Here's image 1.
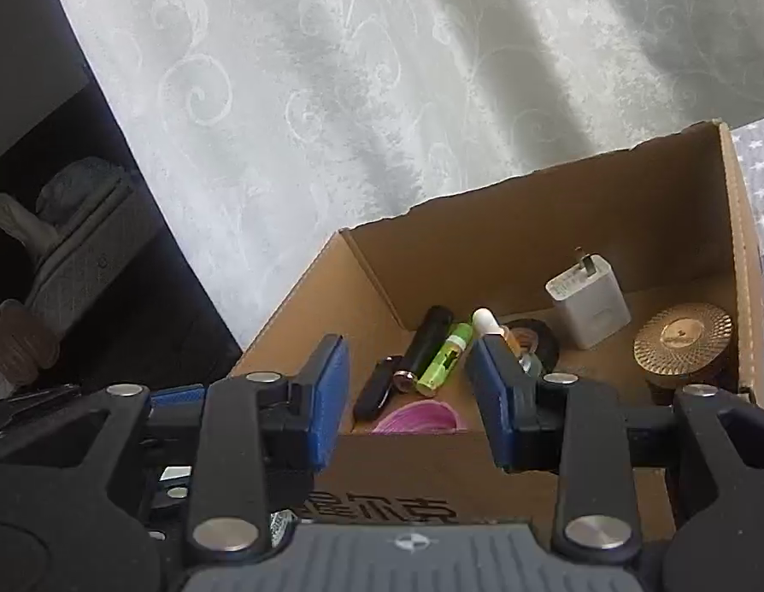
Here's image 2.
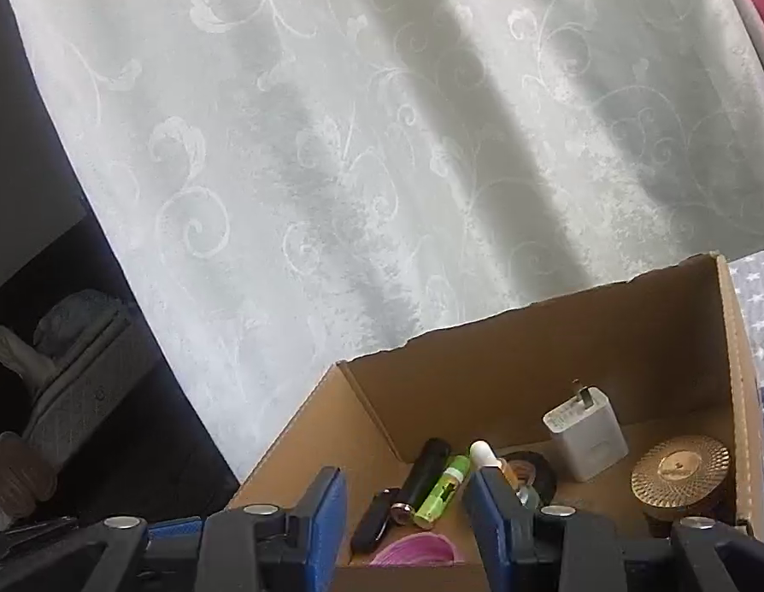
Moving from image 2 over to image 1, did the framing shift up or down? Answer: down
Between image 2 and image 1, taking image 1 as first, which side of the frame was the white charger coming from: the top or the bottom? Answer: the top
